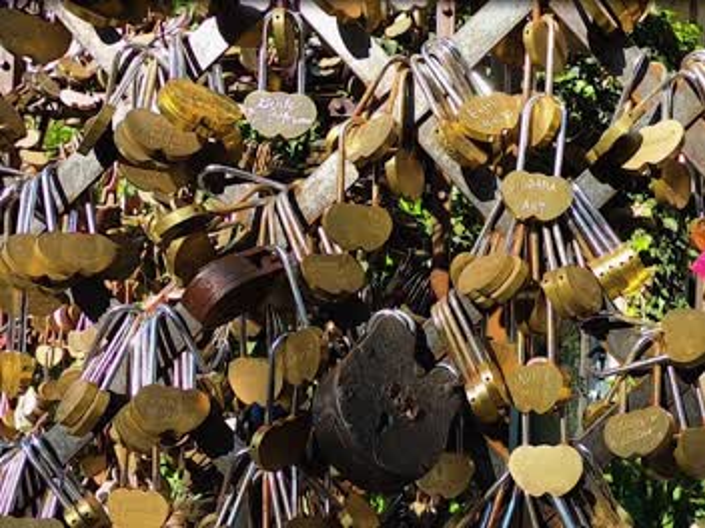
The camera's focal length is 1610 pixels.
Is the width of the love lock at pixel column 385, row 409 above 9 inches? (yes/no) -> No
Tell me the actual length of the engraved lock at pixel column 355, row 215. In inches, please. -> 3.7
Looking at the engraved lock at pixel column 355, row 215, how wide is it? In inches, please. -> 1.7
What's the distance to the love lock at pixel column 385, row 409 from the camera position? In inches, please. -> 46.2
